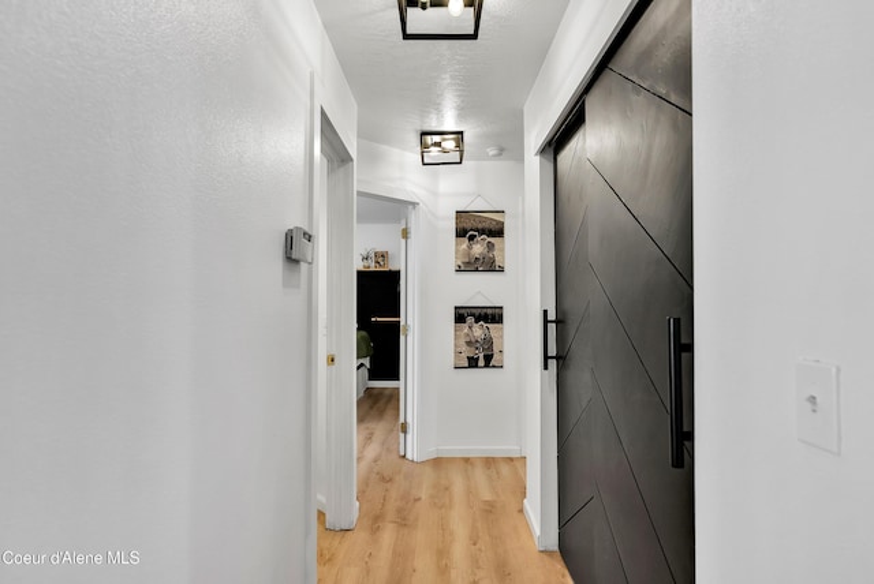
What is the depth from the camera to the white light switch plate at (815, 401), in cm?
64.9
